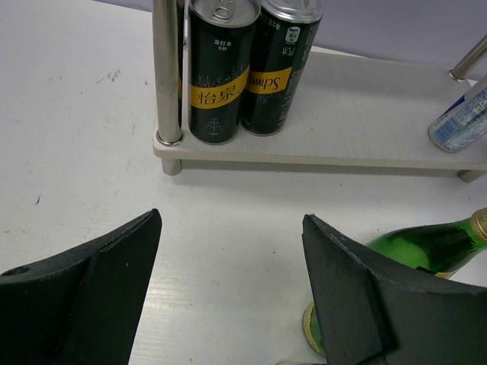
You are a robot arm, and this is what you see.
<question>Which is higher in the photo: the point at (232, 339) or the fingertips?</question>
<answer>The fingertips are higher in the photo.</answer>
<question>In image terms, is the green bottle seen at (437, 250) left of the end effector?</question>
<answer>No.</answer>
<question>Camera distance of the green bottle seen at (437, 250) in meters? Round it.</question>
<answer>Depth: 0.24 m.</answer>
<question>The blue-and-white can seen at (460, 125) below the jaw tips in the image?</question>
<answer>No.</answer>
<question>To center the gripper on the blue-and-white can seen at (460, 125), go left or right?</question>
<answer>Going by the photo, right.</answer>
